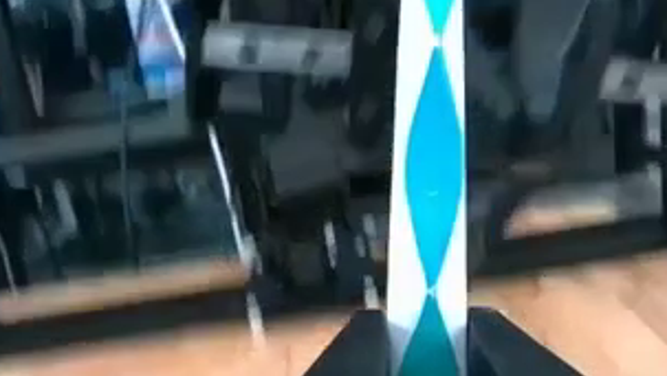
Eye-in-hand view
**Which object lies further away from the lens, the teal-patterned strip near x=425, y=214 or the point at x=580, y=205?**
the point at x=580, y=205

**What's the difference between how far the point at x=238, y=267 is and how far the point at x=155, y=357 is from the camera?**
14.7 centimetres

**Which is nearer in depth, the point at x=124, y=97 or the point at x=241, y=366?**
the point at x=241, y=366

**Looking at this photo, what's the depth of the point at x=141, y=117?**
101.6 centimetres

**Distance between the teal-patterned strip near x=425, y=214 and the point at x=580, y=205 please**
70.4 centimetres

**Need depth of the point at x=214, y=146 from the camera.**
95.2 centimetres

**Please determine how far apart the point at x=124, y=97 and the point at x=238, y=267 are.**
43.2 centimetres

